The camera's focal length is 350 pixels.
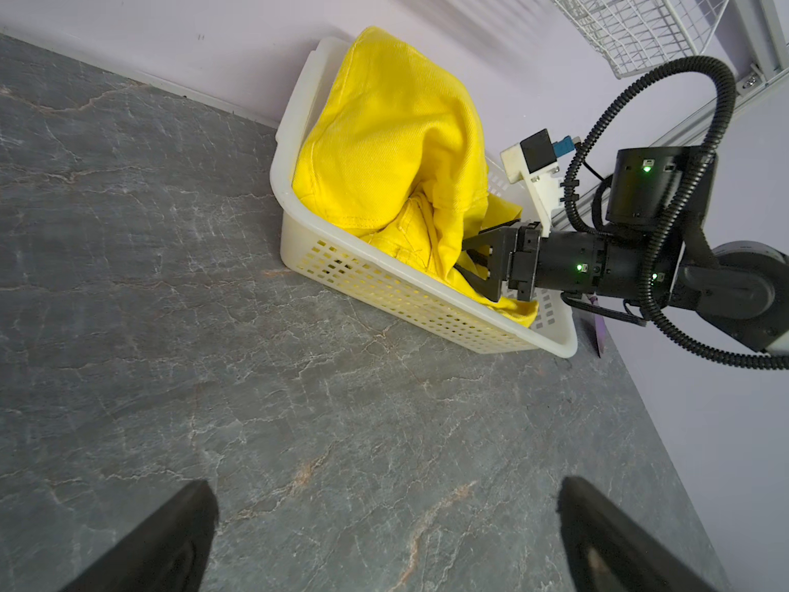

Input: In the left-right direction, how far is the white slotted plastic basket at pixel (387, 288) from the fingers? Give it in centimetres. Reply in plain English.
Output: Looks like 1.0 cm right.
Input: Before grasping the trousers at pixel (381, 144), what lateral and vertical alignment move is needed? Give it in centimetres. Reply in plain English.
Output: You'd go 0.5 cm right and 6.8 cm up.
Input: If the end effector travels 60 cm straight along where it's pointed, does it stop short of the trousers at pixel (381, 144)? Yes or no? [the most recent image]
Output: No.
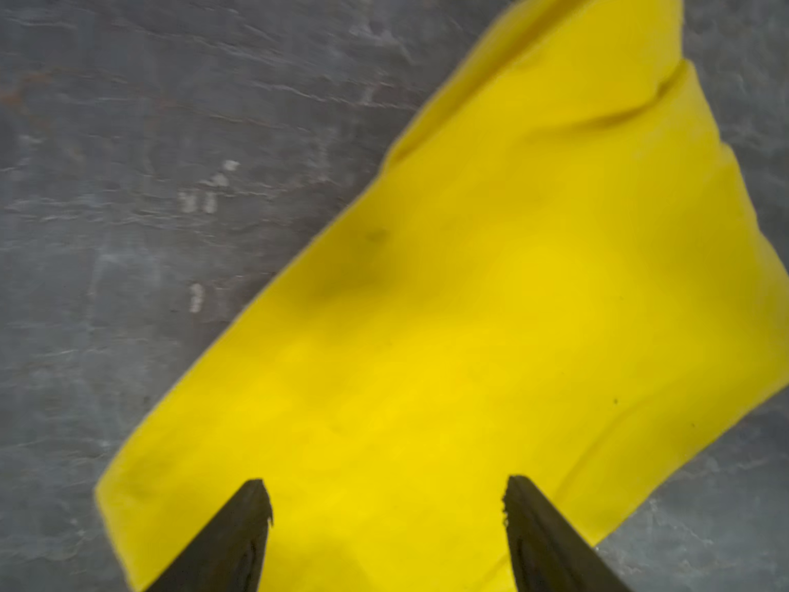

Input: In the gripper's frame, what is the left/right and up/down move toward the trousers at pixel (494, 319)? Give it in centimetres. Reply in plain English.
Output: 6.0 cm right and 0.2 cm up.
